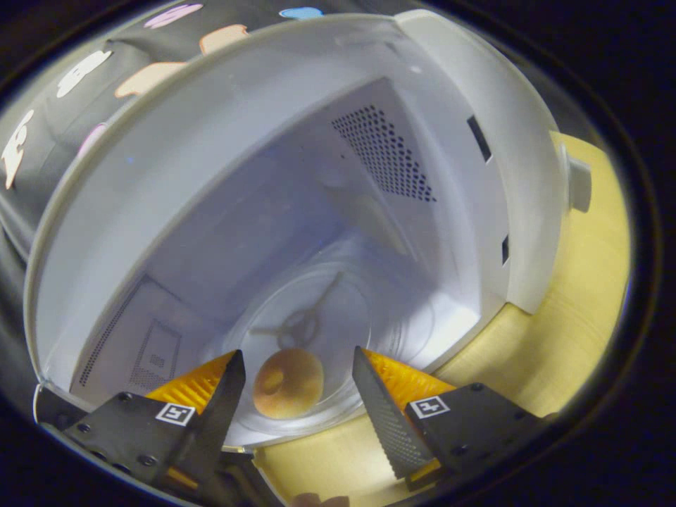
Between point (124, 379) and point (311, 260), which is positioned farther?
point (311, 260)

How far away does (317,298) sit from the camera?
0.26m

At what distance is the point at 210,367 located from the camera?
0.10 m

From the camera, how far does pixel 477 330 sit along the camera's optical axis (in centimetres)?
15.9

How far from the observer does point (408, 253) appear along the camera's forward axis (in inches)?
7.77

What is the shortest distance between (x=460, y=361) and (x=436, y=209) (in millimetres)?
159

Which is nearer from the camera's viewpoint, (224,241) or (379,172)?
(379,172)

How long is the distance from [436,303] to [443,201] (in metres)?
0.12

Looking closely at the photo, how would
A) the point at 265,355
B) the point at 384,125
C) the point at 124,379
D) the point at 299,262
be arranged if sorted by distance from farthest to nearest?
the point at 299,262, the point at 265,355, the point at 124,379, the point at 384,125

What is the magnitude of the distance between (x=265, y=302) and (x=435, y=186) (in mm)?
270

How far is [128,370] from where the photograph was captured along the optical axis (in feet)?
0.40

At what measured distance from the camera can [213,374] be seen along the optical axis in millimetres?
93

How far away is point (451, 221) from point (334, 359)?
163 millimetres

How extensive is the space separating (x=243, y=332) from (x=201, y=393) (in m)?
0.21

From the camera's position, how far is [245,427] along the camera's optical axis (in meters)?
0.15

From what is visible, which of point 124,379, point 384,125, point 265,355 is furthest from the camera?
point 265,355

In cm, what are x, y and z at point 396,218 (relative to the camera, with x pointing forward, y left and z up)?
(16.2, -4.4, 2.9)

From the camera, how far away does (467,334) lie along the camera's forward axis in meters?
0.15

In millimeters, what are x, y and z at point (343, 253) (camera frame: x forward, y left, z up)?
(285, -7, 1)

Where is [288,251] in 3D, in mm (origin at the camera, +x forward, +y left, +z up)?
(318, 71, 4)

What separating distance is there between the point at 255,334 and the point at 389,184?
0.25 metres

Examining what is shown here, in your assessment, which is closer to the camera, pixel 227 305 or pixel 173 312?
pixel 173 312

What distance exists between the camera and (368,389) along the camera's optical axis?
0.10m
